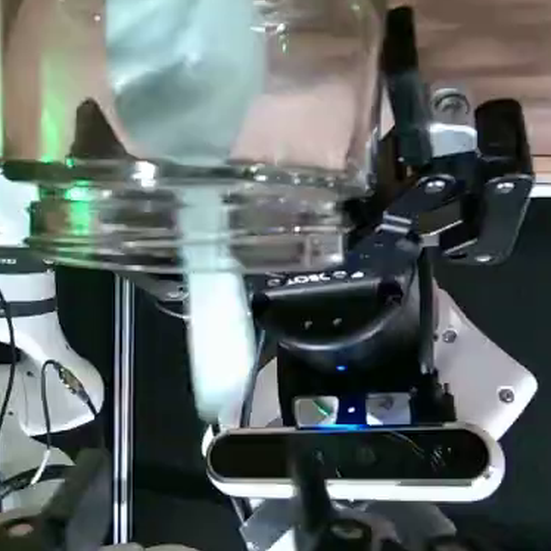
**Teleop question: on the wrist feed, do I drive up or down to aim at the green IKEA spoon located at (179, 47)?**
Up, in the image.

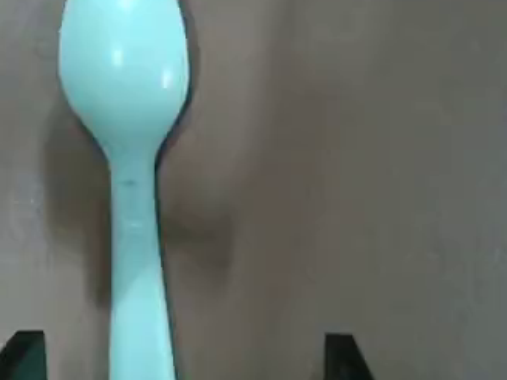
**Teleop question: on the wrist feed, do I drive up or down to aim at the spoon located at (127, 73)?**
Up, in the image.

